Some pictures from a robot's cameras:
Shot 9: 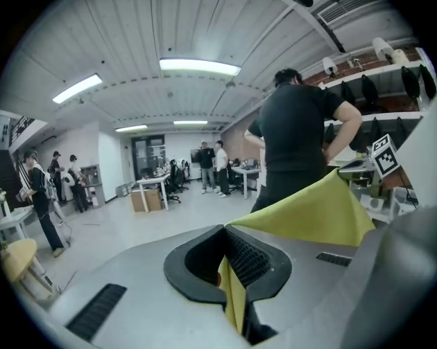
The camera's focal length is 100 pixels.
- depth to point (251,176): 3.2 meters
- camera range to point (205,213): 2.0 meters
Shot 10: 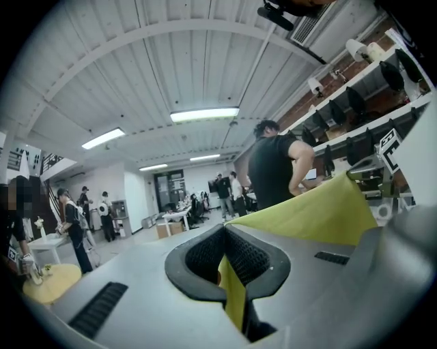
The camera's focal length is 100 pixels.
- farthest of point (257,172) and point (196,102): Point (196,102)
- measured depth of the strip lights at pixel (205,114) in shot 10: 1.6 meters
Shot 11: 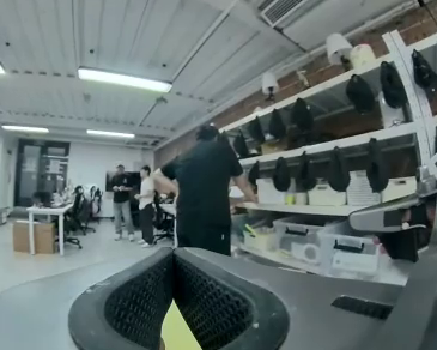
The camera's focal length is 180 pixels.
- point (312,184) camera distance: 1.3 meters
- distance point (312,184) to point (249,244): 0.8 meters
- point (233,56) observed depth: 2.2 meters
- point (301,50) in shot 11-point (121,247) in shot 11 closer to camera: Point (301,50) in shot 11
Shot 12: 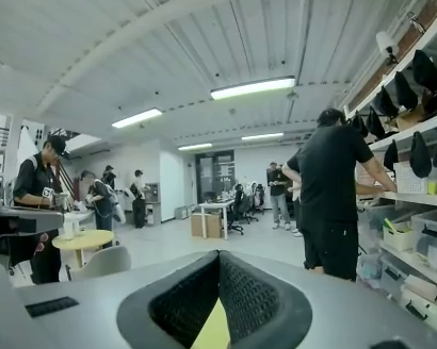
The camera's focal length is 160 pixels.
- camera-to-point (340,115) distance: 1.0 meters
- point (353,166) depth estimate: 0.8 meters
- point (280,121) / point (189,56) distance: 3.3 meters
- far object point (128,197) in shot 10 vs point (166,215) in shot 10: Point (128,197) in shot 10
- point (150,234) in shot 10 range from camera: 2.8 meters
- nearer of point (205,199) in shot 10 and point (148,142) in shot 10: Point (148,142) in shot 10
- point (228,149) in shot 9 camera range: 4.6 meters
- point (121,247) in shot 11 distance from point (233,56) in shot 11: 3.6 meters
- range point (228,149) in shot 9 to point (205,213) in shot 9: 3.3 meters
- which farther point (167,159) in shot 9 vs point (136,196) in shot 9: Point (167,159) in shot 9
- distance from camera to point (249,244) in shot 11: 1.7 meters
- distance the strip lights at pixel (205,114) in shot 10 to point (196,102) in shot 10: 0.4 meters
